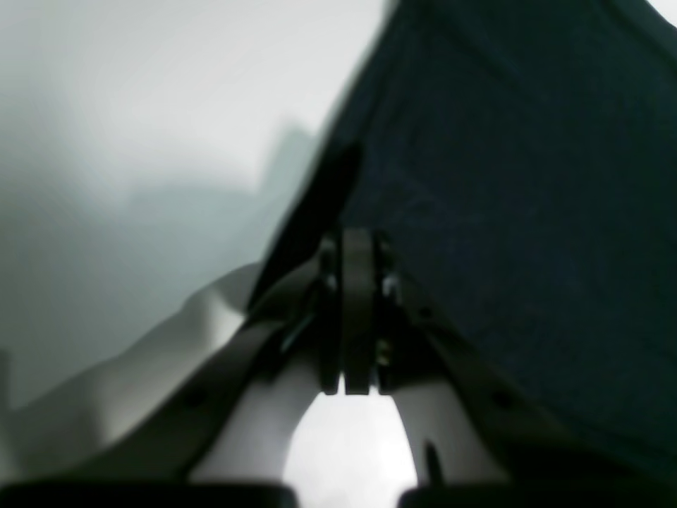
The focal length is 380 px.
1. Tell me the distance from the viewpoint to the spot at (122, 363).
About 0.124 metres
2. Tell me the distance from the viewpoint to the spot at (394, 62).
About 0.173 metres
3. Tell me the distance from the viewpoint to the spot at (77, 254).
About 0.126 metres
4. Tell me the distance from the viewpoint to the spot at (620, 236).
About 0.194 metres
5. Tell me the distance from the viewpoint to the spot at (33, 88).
About 0.131 metres
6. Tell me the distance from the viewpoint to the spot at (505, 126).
About 0.185 metres
